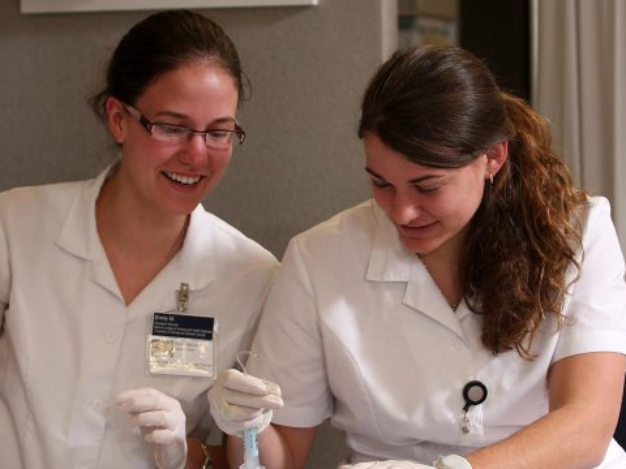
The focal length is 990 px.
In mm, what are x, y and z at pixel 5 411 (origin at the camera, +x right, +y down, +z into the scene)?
(-573, 330, 1834)

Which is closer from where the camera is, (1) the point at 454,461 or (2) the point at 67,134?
(1) the point at 454,461

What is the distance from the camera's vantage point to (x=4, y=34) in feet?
7.37

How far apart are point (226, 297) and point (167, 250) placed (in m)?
0.15

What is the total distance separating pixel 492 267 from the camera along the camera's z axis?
1.71 m

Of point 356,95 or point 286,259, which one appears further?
point 356,95

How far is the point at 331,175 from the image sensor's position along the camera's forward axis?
7.19 feet

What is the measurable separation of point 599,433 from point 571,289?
9.9 inches

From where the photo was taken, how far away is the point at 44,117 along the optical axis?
2.26 m

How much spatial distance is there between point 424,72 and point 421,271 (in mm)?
365

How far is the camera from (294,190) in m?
2.21

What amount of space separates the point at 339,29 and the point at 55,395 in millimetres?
973

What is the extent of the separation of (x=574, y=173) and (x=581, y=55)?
0.87ft

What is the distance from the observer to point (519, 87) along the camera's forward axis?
2.44 meters

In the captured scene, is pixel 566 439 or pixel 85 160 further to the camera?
pixel 85 160

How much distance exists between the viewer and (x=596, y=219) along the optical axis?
178cm

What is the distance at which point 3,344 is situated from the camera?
1.88 metres

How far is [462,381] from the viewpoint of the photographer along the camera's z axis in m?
1.69

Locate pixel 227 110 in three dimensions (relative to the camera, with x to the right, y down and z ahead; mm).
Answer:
(-152, -221, 1759)

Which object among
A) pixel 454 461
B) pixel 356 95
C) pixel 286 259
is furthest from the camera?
pixel 356 95

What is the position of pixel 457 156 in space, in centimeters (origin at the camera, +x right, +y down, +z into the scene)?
(23, -12, 158)

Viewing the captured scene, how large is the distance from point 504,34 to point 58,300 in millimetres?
1278

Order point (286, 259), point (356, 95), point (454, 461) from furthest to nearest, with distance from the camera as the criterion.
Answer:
1. point (356, 95)
2. point (286, 259)
3. point (454, 461)
